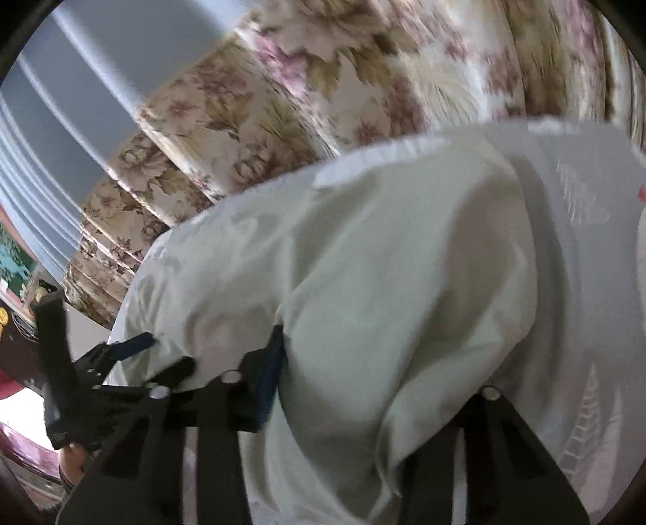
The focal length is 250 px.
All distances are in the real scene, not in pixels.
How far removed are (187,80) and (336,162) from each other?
0.300 m

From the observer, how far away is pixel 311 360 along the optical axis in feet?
0.311

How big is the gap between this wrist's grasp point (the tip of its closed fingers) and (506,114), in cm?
32.5

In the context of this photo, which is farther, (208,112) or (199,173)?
(199,173)

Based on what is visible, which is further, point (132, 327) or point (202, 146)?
point (202, 146)

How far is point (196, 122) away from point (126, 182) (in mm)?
264

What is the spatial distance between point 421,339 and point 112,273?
5.024 ft

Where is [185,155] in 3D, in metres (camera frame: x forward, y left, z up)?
(0.355, 0.237, 0.192)

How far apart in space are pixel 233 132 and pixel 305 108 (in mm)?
154

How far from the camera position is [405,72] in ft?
0.884

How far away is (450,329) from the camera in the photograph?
7.9 centimetres

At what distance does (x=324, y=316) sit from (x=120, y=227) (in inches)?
29.16

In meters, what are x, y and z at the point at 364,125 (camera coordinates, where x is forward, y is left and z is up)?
(0.326, -0.063, 0.209)

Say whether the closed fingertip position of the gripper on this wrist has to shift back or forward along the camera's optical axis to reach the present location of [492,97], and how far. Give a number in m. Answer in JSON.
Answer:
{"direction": "forward", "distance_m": 0.066}

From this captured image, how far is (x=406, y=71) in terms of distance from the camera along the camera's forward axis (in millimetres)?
266

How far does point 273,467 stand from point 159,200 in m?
0.599

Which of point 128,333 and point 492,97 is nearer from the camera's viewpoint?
point 492,97

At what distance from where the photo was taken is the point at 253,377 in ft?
0.252

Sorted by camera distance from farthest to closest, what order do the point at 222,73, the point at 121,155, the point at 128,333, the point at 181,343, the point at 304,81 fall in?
1. the point at 121,155
2. the point at 222,73
3. the point at 304,81
4. the point at 128,333
5. the point at 181,343

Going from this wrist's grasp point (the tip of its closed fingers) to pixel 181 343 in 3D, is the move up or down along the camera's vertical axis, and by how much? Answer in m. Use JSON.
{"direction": "down", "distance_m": 0.029}

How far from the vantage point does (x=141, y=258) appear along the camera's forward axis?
620 mm

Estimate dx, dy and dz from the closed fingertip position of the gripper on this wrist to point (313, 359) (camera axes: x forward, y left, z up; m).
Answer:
(-0.034, 0.004, -0.001)

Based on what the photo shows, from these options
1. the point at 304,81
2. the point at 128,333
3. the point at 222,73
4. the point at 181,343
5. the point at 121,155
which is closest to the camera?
the point at 181,343

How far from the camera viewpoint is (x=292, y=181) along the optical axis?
33.4 cm

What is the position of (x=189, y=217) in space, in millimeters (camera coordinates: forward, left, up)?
(559, 335, 123)

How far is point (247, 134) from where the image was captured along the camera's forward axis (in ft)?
1.315

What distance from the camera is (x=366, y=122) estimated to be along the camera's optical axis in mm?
323
